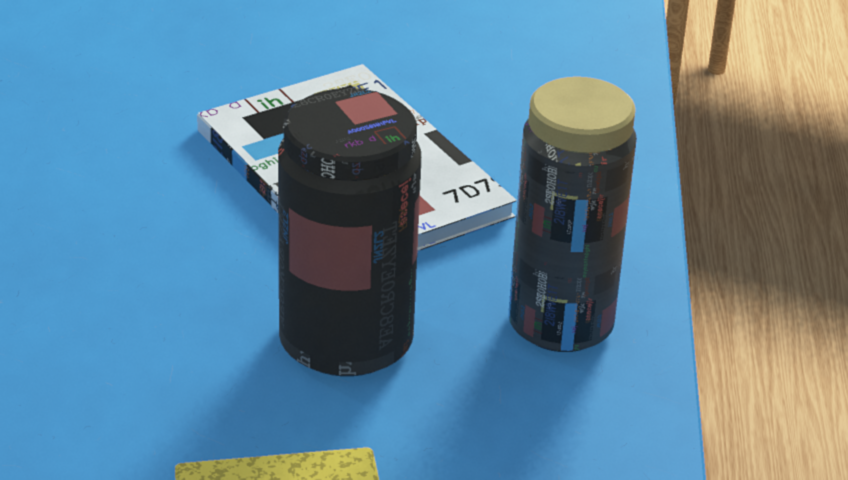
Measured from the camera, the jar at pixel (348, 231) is 3.5 ft away.
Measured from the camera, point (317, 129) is 3.5 ft away.
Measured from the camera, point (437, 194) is 4.1 ft away.
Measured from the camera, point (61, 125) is 4.3 ft away.
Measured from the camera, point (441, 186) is 4.1 ft away.
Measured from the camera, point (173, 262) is 3.9 ft away.
